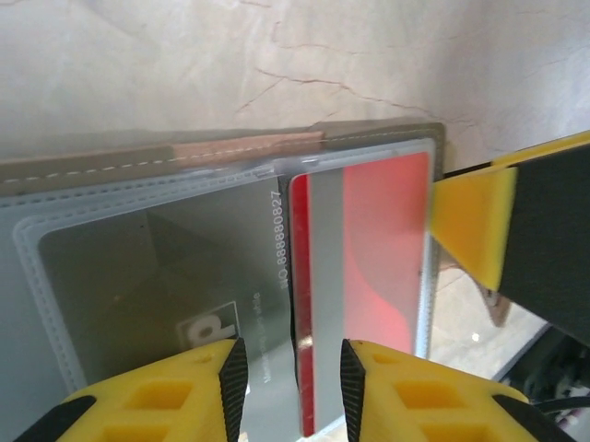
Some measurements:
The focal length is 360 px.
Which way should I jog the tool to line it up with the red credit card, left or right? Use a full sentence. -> With respect to the fingers, the red credit card is located on the right.
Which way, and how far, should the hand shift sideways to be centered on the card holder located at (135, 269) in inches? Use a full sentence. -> For the fingers to line up with the card holder, the hand should shift 1.2 inches left.
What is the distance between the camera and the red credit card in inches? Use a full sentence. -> The red credit card lies at roughly 4.1 inches from the camera.
